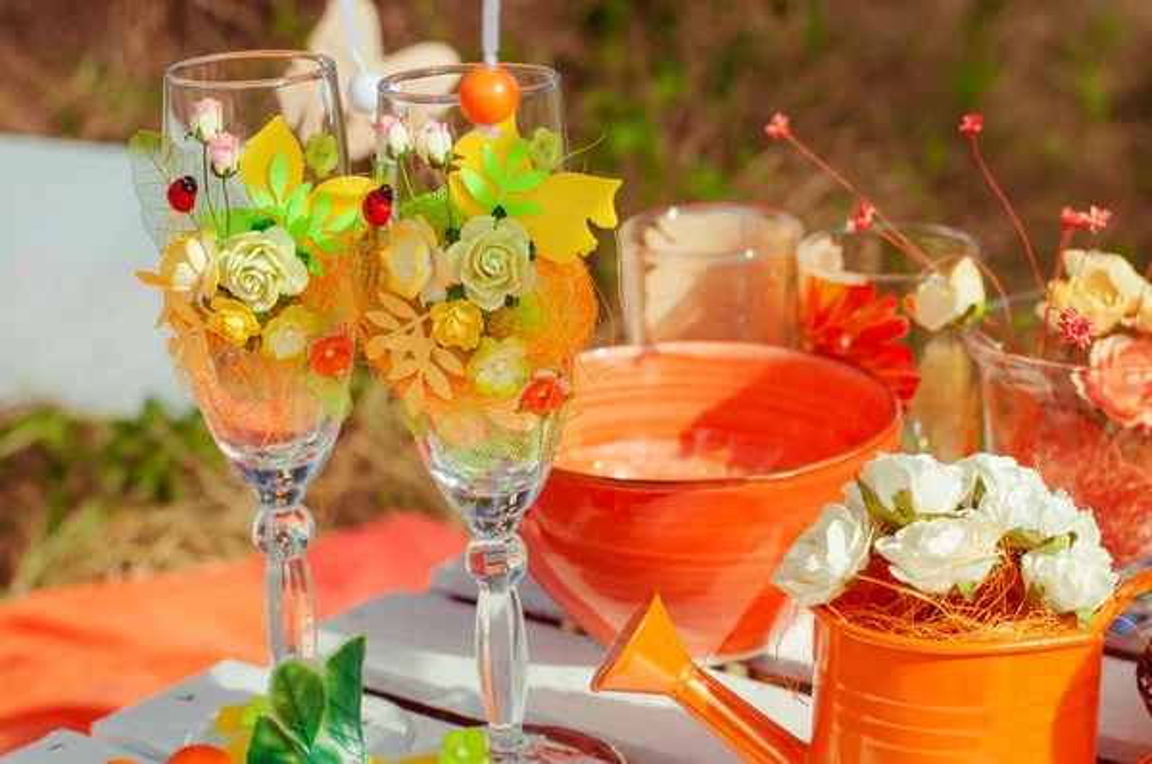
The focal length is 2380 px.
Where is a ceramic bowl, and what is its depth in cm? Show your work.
Location: (699, 484)
Edges: (550, 592), (853, 369)
Size in pixels = √((853 − 550)² + (592 − 369)²) = 376 px
Physical size ≈ 13.3 cm
Depth = focal length × physical size ÷ size in pixels = 2380 × 13.3 ÷ 376 = 84.2 cm
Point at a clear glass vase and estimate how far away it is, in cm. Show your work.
Location: (886, 329)
Edges: (834, 229), (968, 453)
Size in pixels = √((968 − 834)² + (453 − 229)²) = 261 px
Physical size ≈ 10.1 cm
Depth = focal length × physical size ÷ size in pixels = 2380 × 10.1 ÷ 261 = 92.1 cm
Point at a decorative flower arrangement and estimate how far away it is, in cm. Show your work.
Location: (477, 279)
Edges: (461, 91), (488, 463)
Size in pixels = √((488 − 461)² + (463 − 91)²) = 373 px
Physical size ≈ 11.0 cm
Depth = focal length × physical size ÷ size in pixels = 2380 × 11.0 ÷ 373 = 70.2 cm
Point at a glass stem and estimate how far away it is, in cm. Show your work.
Location: (287, 574)
Edges: (281, 490), (296, 655)
Size in pixels = √((296 − 281)² + (655 − 490)²) = 166 px
Physical size ≈ 5.6 cm
Depth = focal length × physical size ÷ size in pixels = 2380 × 5.6 ÷ 166 = 80.3 cm
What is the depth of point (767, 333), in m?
0.941
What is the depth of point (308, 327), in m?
0.740
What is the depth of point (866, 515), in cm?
69.8
